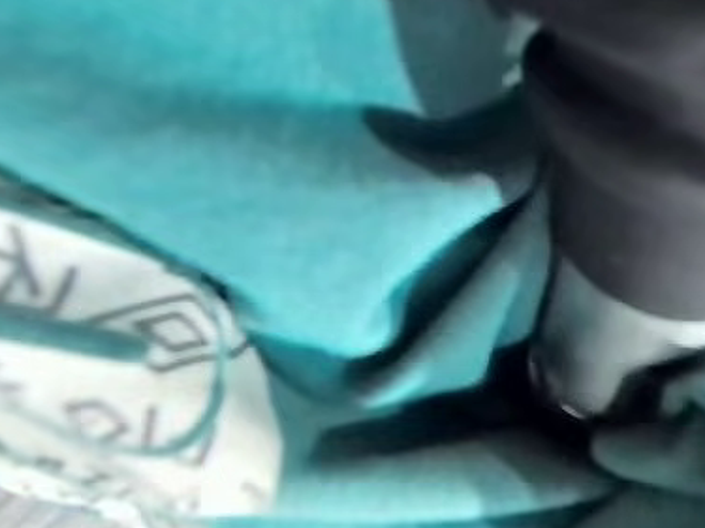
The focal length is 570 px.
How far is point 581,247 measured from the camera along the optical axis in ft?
0.20

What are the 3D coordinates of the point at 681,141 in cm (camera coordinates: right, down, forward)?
(2.9, -1.1, 4.6)

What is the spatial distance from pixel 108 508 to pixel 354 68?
0.07 meters

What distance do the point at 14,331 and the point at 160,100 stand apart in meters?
0.03

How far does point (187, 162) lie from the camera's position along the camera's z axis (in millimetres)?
69

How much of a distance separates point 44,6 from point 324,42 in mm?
29

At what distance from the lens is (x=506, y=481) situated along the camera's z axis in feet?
0.25

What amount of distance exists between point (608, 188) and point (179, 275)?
52 millimetres

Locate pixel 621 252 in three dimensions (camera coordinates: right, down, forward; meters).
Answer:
(0.029, -0.001, 0.058)

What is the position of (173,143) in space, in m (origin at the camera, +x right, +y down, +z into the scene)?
(-0.020, -0.014, 0.069)

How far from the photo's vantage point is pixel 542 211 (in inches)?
2.66

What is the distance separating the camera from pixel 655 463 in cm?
7.1

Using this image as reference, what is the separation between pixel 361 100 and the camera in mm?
68

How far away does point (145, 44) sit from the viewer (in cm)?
6.6

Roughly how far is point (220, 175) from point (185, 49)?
1.4 centimetres

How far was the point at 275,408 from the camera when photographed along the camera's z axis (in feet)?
0.26

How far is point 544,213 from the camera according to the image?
0.222 feet
